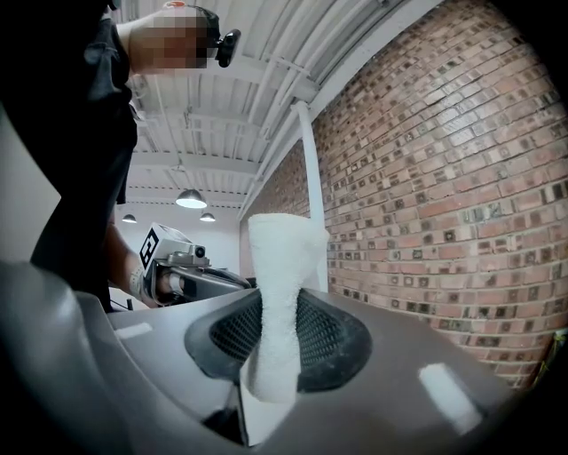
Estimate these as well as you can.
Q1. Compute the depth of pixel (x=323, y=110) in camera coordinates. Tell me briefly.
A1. Approximately 107.6 centimeters.

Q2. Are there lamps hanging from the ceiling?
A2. Yes, there are.

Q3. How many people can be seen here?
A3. Just one

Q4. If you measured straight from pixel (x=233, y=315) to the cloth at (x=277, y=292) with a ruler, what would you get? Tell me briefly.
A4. It comes to 3.9 centimeters.

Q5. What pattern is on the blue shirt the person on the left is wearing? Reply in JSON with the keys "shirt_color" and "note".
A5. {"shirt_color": "black", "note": "The shirt is not blue; it looks black or very dark, with no clear pattern visible."}

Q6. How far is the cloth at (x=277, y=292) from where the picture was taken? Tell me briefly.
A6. Around 9.7 centimeters.

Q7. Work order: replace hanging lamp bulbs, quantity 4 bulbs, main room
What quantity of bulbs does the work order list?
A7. 4 bulbs

